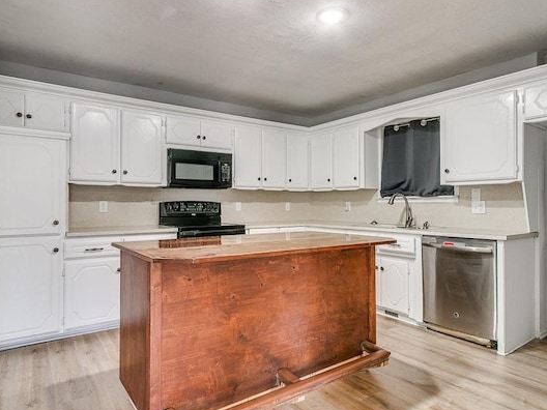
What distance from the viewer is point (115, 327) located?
11.7 ft

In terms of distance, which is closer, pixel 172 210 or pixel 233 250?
pixel 233 250

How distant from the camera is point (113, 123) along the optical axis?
12.4ft

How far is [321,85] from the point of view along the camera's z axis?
166 inches

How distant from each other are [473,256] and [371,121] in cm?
204

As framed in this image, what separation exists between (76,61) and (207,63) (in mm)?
1247

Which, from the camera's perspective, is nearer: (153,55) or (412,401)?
(412,401)

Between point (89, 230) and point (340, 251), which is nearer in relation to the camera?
point (340, 251)

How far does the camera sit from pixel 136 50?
323cm

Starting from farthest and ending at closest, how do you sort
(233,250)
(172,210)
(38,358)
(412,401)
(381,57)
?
(172,210) → (381,57) → (38,358) → (412,401) → (233,250)

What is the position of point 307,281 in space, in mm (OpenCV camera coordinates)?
(210, 471, 2324)

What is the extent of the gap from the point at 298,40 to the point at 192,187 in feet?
6.92

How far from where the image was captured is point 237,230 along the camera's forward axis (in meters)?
4.39

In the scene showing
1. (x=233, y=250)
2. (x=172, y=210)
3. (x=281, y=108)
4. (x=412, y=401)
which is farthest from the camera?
(x=281, y=108)

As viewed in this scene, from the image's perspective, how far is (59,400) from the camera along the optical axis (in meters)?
2.29

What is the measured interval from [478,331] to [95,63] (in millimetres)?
4231

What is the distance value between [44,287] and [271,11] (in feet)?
9.42

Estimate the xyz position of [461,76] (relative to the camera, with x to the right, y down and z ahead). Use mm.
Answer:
(1999, -1373, 3888)

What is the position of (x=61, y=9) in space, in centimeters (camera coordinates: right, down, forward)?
(-148, -137, 255)

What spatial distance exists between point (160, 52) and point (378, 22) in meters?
1.88

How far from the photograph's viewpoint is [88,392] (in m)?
2.38

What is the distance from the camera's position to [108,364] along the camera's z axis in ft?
9.10

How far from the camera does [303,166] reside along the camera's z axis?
529 centimetres
